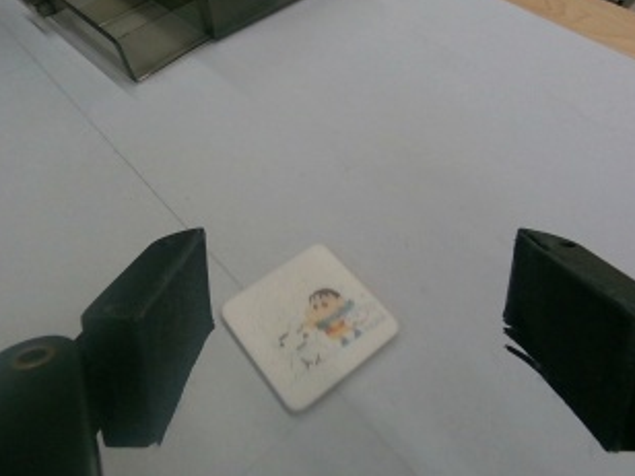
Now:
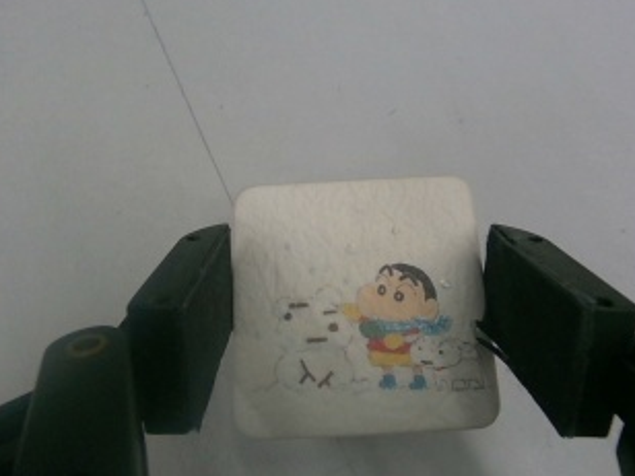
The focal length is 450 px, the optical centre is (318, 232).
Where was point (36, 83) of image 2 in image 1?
[49, 219]
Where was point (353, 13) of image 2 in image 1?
[260, 123]
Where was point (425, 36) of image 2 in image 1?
[311, 126]
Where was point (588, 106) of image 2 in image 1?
[424, 144]
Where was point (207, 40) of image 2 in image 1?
[166, 162]
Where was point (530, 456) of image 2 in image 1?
[447, 355]
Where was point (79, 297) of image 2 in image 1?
hidden
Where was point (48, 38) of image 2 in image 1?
[49, 187]
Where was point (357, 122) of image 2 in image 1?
[283, 189]
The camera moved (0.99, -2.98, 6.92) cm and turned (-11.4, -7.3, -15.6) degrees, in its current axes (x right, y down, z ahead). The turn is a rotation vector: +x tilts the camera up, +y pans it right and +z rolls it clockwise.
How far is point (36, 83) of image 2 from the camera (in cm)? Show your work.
Same point in image 1: (49, 219)
Lens distortion: small
Without the rotation = (49, 219) rotated by (11.4, 7.3, 15.6) degrees = (137, 69)
Disparity in x = 137 - 36 = 101 px
Pixels from centre = 137 - 318 = -181 px
Depth = (focal length * move right - pixels from centre * move ahead) / disparity = (450 * 0.99 - (-181) * 6.92) / 101 = (445.5 - (-1252.52)) / 101 = 1698.02 / 101 = 16.8 cm
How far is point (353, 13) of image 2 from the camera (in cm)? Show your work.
Same point in image 1: (260, 123)
Lens distortion: small
Without the rotation = (260, 123) rotated by (11.4, 7.3, 15.6) degrees = (361, 19)
Disparity in x = 361 - 353 = 8 px, too small to triangulate
Depth by eye ~ 18.1 cm
